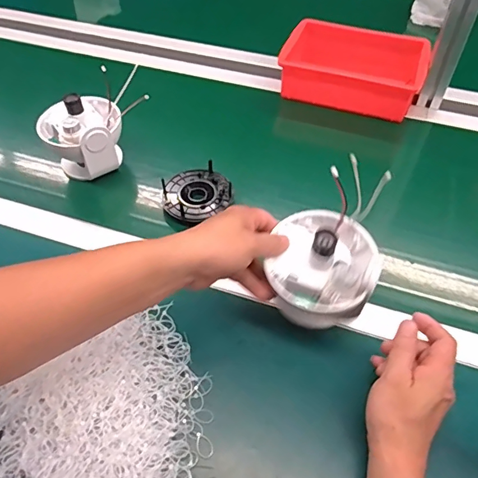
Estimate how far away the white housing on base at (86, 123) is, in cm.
66.5
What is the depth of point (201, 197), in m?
0.622
